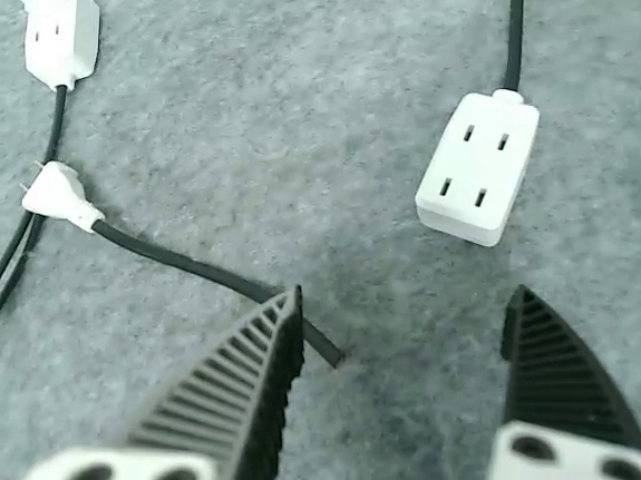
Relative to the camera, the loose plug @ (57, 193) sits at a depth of 19.2 centimeters.
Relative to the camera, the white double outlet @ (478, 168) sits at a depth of 15.1 centimeters.
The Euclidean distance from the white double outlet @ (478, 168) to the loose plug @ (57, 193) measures 15.6 centimeters.
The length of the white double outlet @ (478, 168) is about 5.0 centimeters.
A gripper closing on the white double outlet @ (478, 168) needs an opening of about 2.7 centimeters.
